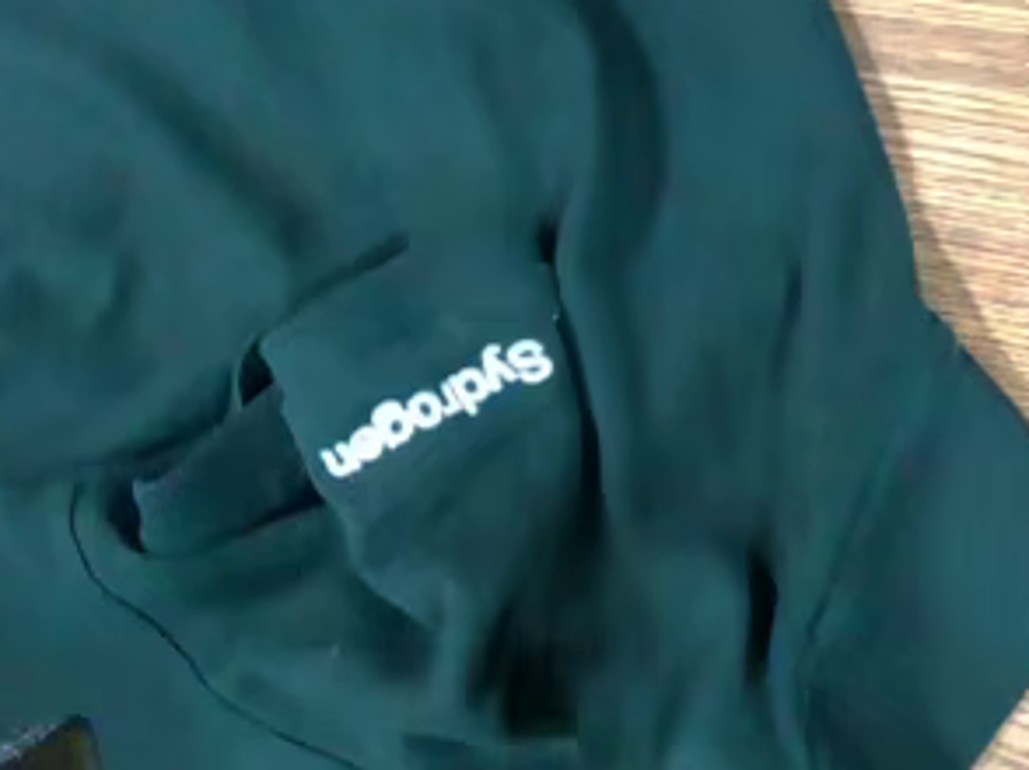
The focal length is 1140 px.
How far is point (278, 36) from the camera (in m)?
0.307
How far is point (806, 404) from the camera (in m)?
0.266
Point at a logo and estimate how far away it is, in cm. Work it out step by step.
Position in the image: (404, 418)
Opposite edges: (324, 457), (544, 350)
Size in pixels = sqrt((544 - 324)^2 + (457 - 350)^2) = 245 px
Actual size: about 5.6 cm
Depth = focal length * actual size / size in pixels = 1140 * 5.6 / 245 = 26.1 cm
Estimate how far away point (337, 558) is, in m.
0.288
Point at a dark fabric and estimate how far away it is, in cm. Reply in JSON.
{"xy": [204, 92], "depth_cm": 31.2}
